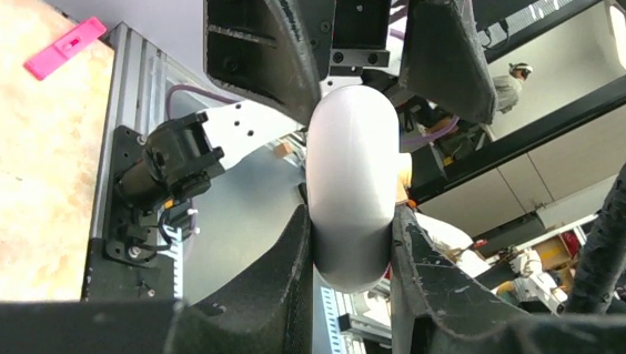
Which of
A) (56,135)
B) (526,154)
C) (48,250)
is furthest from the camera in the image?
(526,154)

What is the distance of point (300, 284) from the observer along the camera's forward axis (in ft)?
0.32

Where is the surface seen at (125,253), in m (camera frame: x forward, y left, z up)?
(0.587, 0.218, -0.089)

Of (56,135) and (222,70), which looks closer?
(222,70)

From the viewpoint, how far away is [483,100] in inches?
7.22

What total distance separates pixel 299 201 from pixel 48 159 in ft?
1.73

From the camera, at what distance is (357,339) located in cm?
94.3

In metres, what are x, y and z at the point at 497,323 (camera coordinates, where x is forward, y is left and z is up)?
(0.068, -0.027, -0.021)

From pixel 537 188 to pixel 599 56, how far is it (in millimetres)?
1224

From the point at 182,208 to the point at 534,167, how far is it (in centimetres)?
381.9

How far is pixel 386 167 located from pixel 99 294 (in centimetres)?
50.9

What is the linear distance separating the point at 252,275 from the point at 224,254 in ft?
2.19

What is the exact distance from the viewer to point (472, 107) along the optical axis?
18.9cm

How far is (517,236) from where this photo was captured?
3949 millimetres

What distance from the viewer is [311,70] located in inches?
6.34

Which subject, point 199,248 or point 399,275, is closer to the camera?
point 399,275

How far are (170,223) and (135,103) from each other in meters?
0.20

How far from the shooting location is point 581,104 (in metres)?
3.76

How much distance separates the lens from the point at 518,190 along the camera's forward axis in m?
3.96

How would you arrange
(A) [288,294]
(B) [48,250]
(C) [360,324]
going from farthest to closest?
(C) [360,324]
(B) [48,250]
(A) [288,294]

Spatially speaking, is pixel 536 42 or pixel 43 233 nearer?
pixel 43 233

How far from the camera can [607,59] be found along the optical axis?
3.73 meters

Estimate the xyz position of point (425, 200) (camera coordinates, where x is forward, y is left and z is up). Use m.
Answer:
(4.233, -1.012, -0.207)
